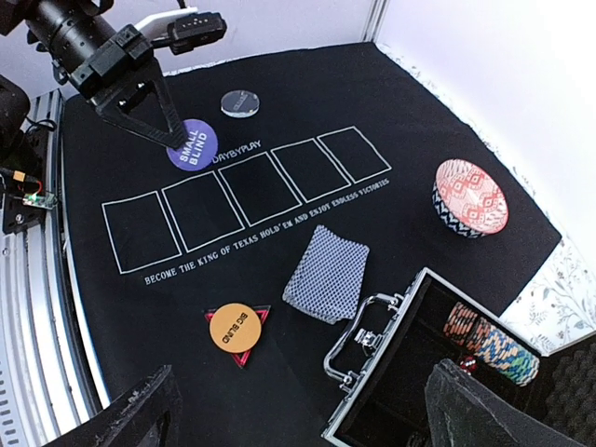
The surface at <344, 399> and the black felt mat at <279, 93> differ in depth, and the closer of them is the surface at <344, 399>.
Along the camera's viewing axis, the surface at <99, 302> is 10.6 inches out.
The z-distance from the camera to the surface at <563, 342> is 13.0 inches.
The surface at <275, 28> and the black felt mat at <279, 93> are 8.7 inches apart.
